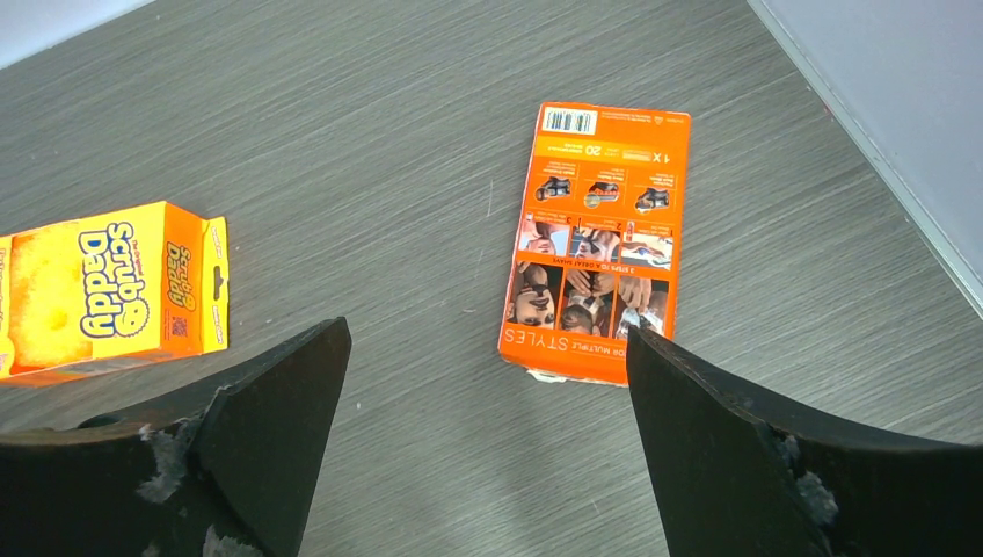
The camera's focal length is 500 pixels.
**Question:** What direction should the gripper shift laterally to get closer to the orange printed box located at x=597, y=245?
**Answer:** right

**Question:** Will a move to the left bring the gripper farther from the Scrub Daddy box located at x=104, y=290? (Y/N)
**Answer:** N

